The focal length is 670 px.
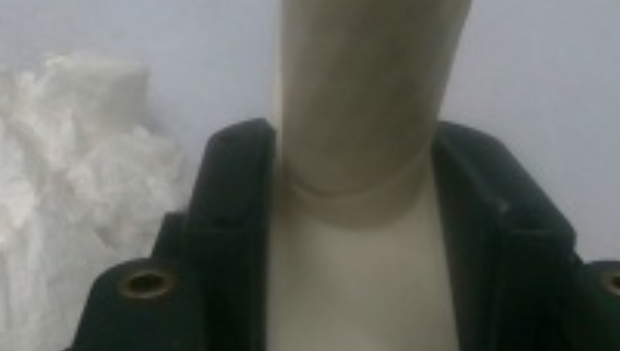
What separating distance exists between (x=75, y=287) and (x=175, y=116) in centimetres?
7.4

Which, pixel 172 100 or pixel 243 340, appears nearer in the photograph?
pixel 243 340

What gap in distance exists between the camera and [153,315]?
0.07 meters

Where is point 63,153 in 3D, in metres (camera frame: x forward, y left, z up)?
(0.202, 0.075, 0.007)

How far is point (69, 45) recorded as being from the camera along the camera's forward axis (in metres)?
0.26

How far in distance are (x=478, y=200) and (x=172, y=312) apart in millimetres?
41

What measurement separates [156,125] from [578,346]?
18.8 centimetres

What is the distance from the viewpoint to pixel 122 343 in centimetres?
6.4

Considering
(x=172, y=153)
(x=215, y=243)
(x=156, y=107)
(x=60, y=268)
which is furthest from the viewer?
(x=156, y=107)

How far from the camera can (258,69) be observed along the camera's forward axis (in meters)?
0.26

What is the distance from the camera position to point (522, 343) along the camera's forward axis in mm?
82

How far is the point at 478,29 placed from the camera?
0.28 meters

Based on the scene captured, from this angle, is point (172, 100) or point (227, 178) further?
point (172, 100)

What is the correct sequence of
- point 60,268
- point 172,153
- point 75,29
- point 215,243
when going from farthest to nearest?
point 75,29, point 172,153, point 60,268, point 215,243

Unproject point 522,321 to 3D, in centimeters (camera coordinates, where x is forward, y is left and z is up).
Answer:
(8.1, -2.5, -1.7)

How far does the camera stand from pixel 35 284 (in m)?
0.19

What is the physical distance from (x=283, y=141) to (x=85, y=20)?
198 mm

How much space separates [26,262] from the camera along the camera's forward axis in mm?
195

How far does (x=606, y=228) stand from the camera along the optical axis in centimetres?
21.9

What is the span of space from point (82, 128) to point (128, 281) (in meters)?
0.14

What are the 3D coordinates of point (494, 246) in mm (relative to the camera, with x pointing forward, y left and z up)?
(80, -22, -8)

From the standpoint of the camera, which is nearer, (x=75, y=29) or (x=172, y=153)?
(x=172, y=153)

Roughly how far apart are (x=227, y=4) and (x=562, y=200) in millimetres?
154
